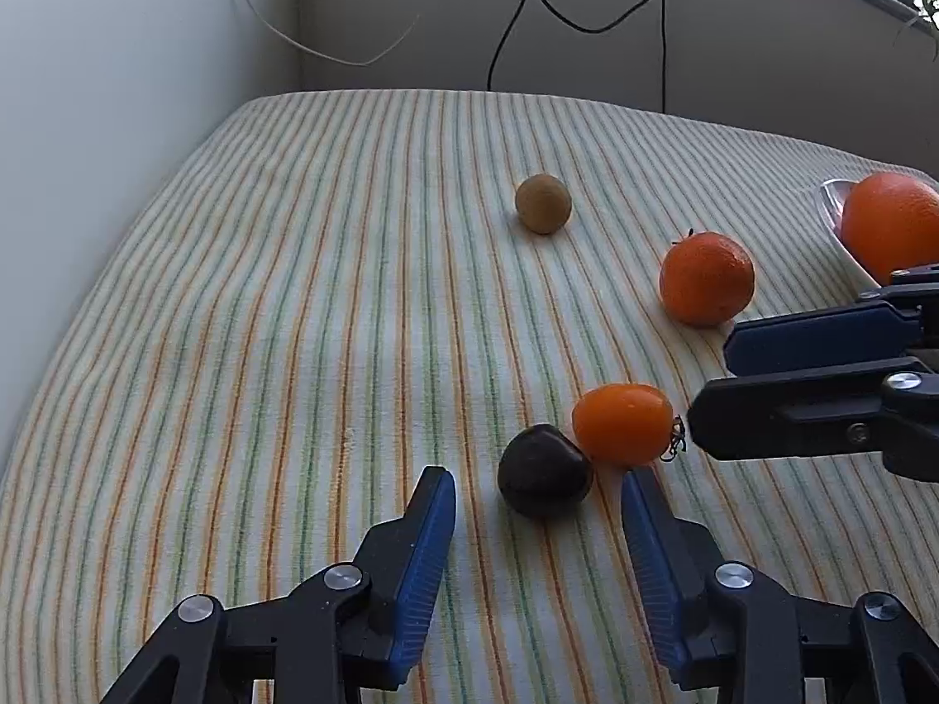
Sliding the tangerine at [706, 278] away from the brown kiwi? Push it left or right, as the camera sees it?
Right.
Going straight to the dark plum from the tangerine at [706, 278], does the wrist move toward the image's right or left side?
Left.
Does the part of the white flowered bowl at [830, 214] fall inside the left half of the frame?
No.
